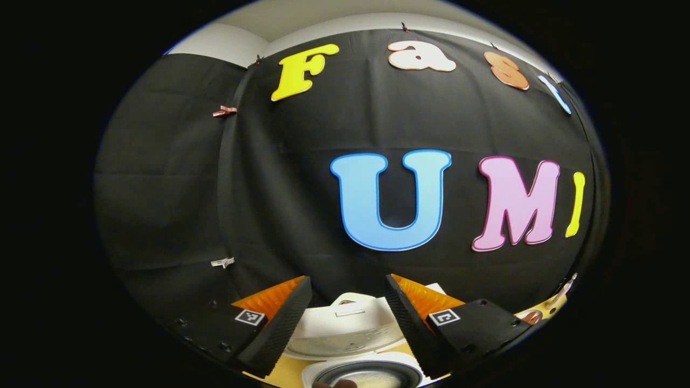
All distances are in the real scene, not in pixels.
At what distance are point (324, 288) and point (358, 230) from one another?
0.293 meters

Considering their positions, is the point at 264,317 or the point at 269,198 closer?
the point at 264,317

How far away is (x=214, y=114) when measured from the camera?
0.516 metres

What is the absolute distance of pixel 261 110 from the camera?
1.876 feet

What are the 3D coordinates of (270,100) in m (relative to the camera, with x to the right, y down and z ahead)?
(-0.312, -0.455, 0.561)

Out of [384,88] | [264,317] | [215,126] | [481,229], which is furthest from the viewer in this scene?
[215,126]

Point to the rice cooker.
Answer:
[358, 345]

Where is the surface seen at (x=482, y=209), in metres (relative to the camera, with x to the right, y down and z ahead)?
(0.373, 0.040, 0.358)

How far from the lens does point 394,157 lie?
0.441 m

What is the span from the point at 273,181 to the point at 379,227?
390mm

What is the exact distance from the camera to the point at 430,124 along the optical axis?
0.398 m

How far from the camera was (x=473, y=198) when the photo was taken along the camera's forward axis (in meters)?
0.369

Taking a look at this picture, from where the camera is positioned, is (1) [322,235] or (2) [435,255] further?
(1) [322,235]

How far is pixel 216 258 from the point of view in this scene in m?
0.542

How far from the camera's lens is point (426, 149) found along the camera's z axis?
1.345ft

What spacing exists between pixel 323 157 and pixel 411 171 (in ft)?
0.865

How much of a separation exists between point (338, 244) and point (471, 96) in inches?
26.86

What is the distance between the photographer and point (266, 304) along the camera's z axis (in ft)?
0.276
